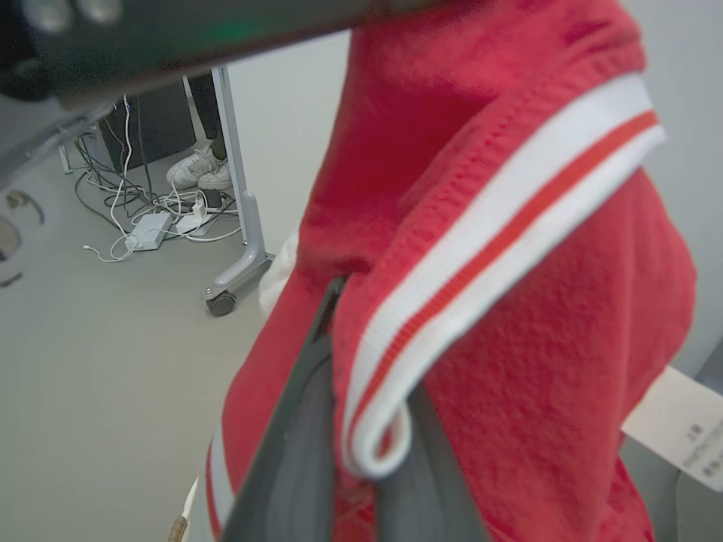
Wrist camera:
**Camera distance of pixel (666, 482)? A rough figure will do.**
540 mm

**Which is nearer in depth, pixel (148, 467) or pixel (74, 339)?**
Pixel (148, 467)

**What's the front-to-back distance from pixel (722, 113) to pixel (288, 214), relative to the camera? A rough figure will do.**
415 mm

**Find the depth of pixel (13, 313). A rough figure will do.**
870 mm

**Next, the distance between pixel (288, 214) and pixel (74, 339). A rough figure will do.**
550 mm

**Estimate the distance between the camera and pixel (19, 337). A rough figure will do.**
801 mm

